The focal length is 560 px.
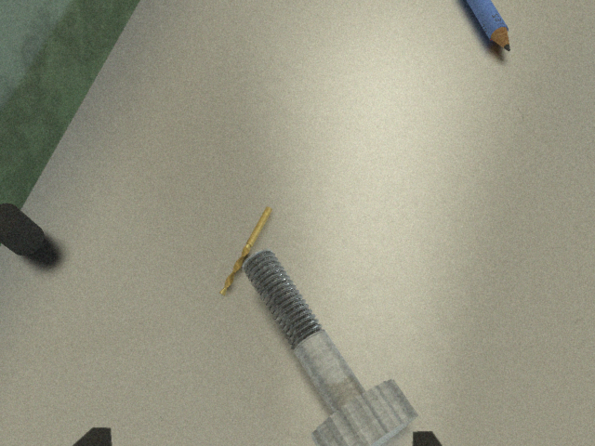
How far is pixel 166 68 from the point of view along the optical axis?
1.080 feet

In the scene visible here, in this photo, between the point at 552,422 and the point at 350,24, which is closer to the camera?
the point at 552,422

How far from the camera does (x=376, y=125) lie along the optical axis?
29.7cm

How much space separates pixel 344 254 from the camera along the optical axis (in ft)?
0.872

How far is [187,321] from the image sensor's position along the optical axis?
258 mm

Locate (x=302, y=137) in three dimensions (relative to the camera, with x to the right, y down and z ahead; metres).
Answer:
(0.003, -0.045, 0.298)

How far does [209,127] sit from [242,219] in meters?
0.061

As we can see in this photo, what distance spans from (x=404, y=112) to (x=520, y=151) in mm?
62

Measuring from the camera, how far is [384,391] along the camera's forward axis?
204 millimetres

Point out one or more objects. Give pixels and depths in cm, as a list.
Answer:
- cap (19, 230): 26.6 cm
- bolt (328, 365): 21.7 cm

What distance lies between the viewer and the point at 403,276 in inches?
10.16

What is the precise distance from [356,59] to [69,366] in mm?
218

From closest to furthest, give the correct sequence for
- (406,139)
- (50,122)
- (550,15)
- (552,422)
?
(552,422), (406,139), (550,15), (50,122)

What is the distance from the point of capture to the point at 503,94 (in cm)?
29.8

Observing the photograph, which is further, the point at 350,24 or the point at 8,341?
the point at 350,24

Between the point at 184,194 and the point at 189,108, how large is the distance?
56mm

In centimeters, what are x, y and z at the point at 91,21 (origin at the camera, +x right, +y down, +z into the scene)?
(-31.0, -30.3, 84.6)

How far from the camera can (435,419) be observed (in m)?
0.229
